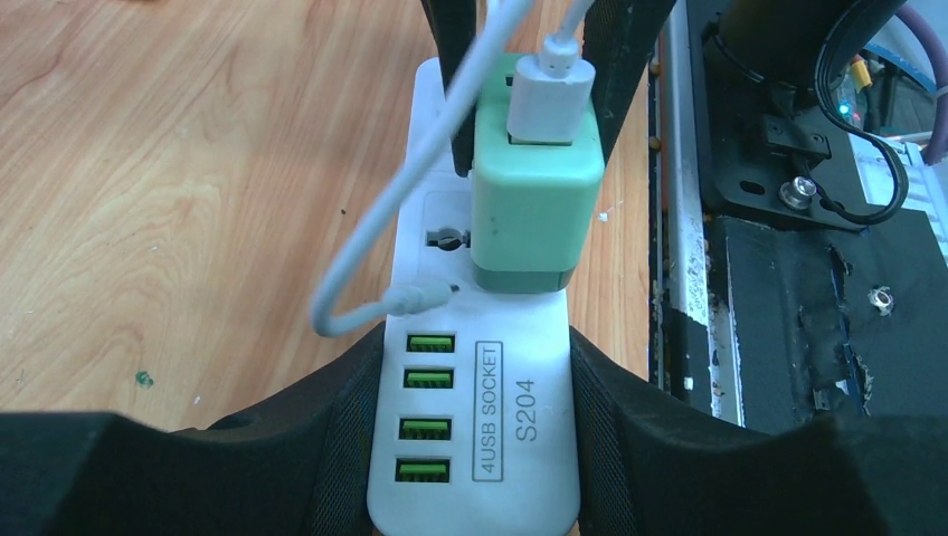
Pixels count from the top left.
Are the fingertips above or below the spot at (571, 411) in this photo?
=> above
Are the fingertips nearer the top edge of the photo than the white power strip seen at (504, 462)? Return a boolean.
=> true
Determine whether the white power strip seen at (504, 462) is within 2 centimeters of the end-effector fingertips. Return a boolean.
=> false
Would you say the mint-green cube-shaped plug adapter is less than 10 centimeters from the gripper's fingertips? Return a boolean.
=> true
